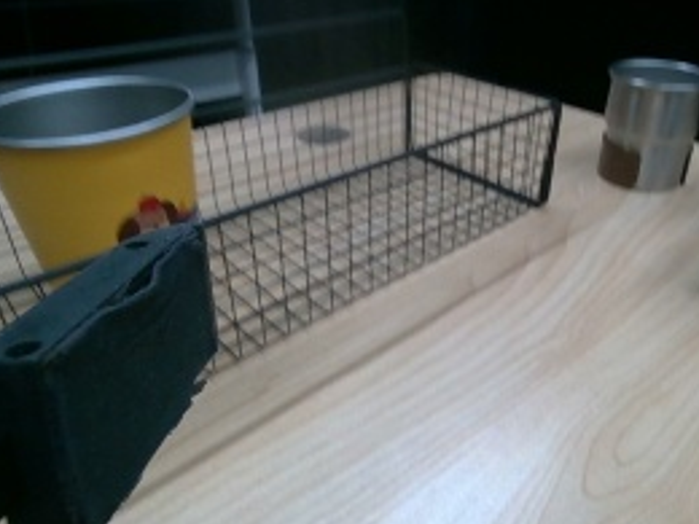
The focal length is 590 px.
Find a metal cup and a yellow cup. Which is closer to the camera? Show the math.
Metal cup: at (660, 87), depth ≈ 41.1 cm
Yellow cup: at (125, 181), depth ≈ 22.6 cm
Comparison: 22.6 < 41.1
Closer: yellow cup
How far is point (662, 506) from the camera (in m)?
0.214
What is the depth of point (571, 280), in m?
0.342
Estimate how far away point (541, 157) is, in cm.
51.2
